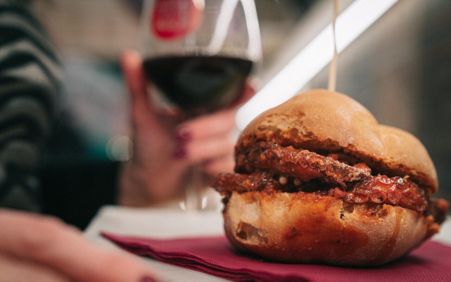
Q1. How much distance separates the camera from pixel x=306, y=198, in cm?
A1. It's 28.1cm away.

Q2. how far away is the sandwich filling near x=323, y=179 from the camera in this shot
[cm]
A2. 28.4cm or so.

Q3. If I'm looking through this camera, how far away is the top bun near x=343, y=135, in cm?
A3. Roughly 28.3cm from the viewpoint.

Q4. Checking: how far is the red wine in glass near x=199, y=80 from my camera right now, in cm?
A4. 43.2cm or so.

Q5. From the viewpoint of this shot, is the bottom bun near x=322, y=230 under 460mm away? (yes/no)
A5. Yes.

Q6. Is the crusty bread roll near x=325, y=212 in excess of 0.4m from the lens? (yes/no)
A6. No.

